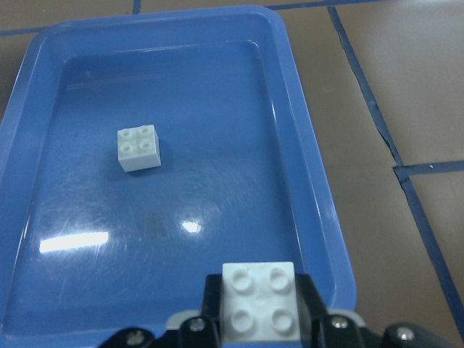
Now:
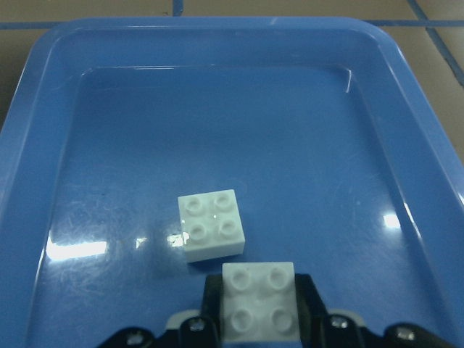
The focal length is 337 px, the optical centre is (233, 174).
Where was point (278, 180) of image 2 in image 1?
[191, 121]
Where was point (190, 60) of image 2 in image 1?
[139, 46]
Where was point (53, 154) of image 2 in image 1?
[44, 113]
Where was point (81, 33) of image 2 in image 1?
[61, 33]
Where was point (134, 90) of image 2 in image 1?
[100, 70]
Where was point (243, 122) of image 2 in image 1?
[173, 86]
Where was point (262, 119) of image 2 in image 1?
[187, 83]
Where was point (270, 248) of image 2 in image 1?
[179, 161]
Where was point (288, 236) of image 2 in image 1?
[192, 154]
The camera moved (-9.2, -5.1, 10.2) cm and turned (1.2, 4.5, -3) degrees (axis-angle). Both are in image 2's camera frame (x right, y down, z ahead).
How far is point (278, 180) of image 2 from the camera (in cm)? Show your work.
In image 1: (191, 121)
Lens distortion: small
Corrected for the turn = (191, 121) rotated by (-1.2, -4.5, 3) degrees = (167, 125)
Shift in x = 167 - 278 = -111 px
Pixels from centre = 167 - 233 = -66 px
Depth = (focal length * move right - pixels from centre * move ahead) / shift = (337 * (-9.2) - (-66) * 10.2) / (-111) = (-3100.4 - (-673.2)) / (-111) = -2427.2 / (-111) = 21.9 cm
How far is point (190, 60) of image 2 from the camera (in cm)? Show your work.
In image 1: (139, 46)
Lens distortion: small
Corrected for the turn = (139, 46) rotated by (-1.2, -4.5, 3) degrees = (118, 45)
Shift in x = 118 - 190 = -72 px
Pixels from centre = 118 - 233 = -115 px
Depth = (focal length * move right - pixels from centre * move ahead) / shift = (337 * (-9.2) - (-115) * 10.2) / (-72) = (-3100.4 - (-1173)) / (-72) = -1927.4 / (-72) = 26.8 cm
